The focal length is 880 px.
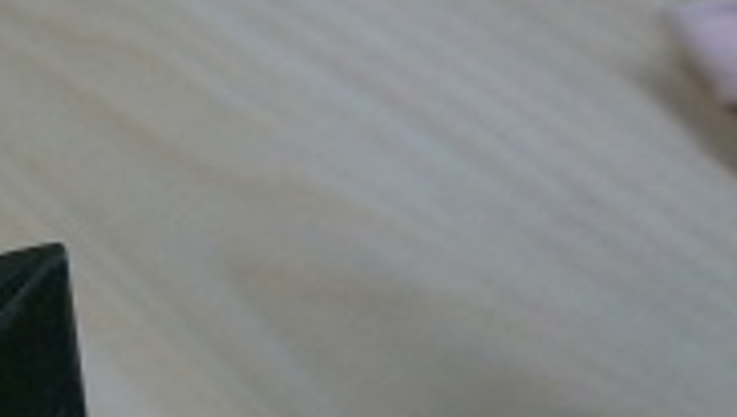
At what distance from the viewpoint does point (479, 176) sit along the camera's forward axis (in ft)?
0.630

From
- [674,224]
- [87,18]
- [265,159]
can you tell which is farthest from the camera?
[87,18]

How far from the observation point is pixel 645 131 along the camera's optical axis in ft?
0.623

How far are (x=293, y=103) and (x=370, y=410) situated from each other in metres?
0.074

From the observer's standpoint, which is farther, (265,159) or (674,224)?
(265,159)

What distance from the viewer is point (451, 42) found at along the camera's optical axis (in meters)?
0.206

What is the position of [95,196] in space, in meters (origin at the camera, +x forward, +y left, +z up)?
(0.205, 0.062, 0.003)

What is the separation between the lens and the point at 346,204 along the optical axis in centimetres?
19.4

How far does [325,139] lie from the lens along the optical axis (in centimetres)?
20.1

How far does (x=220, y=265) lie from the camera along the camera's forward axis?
0.193m

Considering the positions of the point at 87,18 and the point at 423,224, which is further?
the point at 87,18

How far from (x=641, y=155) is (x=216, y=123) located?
0.097 meters

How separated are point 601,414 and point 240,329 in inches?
2.98

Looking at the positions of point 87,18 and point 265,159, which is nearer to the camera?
point 265,159

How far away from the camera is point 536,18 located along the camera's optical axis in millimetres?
205

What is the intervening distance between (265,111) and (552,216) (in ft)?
0.231

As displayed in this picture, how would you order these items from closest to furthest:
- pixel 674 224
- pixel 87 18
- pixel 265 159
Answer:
pixel 674 224, pixel 265 159, pixel 87 18

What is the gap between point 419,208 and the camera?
191 millimetres

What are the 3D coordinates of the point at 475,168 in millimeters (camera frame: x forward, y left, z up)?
(193, -24, 9)

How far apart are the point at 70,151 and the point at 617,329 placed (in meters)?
0.130

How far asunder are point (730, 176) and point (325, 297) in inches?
3.54

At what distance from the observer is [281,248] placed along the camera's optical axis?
0.193 m

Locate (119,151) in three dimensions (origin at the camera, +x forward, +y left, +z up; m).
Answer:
(0.208, 0.057, 0.013)
